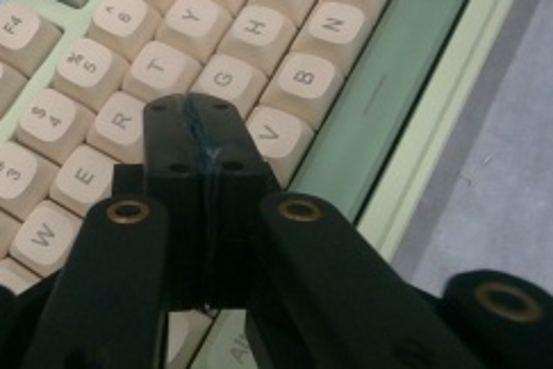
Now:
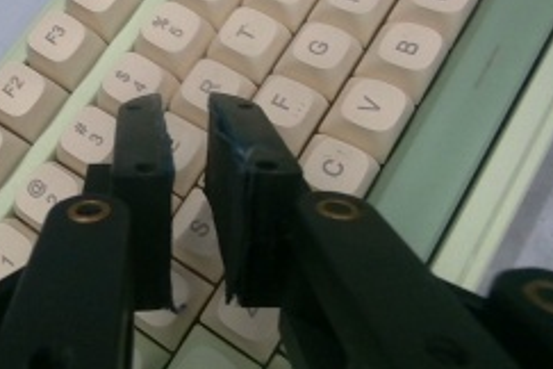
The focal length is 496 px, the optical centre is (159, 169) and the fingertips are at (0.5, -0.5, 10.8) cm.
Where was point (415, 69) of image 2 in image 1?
[310, 98]
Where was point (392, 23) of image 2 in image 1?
[291, 55]
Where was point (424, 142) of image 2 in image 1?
[320, 166]
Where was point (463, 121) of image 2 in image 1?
[353, 146]
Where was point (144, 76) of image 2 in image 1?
[59, 111]
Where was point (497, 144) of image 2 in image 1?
[389, 163]
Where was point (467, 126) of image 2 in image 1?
[358, 150]
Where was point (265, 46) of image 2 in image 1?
[174, 79]
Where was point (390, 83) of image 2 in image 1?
[287, 112]
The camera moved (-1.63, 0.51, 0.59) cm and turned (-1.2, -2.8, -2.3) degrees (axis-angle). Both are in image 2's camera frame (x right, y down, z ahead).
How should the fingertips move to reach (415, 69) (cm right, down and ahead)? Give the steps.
Match in image 1: (310, 98)
Lens distortion: small
With the camera's turn undone = (310, 98) rotated by (1.2, 2.8, 2.3) degrees = (340, 93)
Parallax in x = 340 - 415 = -75 px
Pixels from centre = 340 - 159 = 181 px
Depth = (focal length · move right - pixels from centre · move ahead) / parallax = (496 · (-1.63) - 181 · 0.59) / (-75) = (-808.48 - 106.79) / (-75) = -915.27 / (-75) = 12.2 cm
Right of the camera = (x - centre x) · depth / focal length = (415 - 159) · 12.2 / 496 = 6.3 cm
Down from the camera = (y - centre y) · depth / focal length = (69 - 169) · 12.2 / 496 = -2.5 cm
Offset = (right, down, depth) - fingertips = (6.3, -2.5, 12.2) - (0.5, -0.5, 10.8) = (5.8, -2.0, 1.4) cm
Between the fingers? no
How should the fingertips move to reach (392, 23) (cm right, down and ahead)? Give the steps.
Match in image 1: (291, 55)
Lens distortion: small
With the camera's turn undone = (291, 55) rotated by (1.2, 2.8, 2.3) degrees = (323, 48)
Parallax in x = 323 - 392 = -69 px
Pixels from centre = 323 - 159 = 164 px
Depth = (focal length · move right - pixels from centre · move ahead) / parallax = (496 · (-1.63) - 164 · 0.59) / (-69) = (-808.48 - 96.76) / (-69) = -905.24 / (-69) = 13.1 cm
Right of the camera = (x - centre x) · depth / focal length = (392 - 159) · 13.1 / 496 = 6.2 cm
Down from the camera = (y - centre y) · depth / focal length = (23 - 169) · 13.1 / 496 = -3.9 cm
Offset = (right, down, depth) - fingertips = (6.2, -3.9, 13.1) - (0.5, -0.5, 10.8) = (5.7, -3.4, 2.3) cm
Between the fingers? no
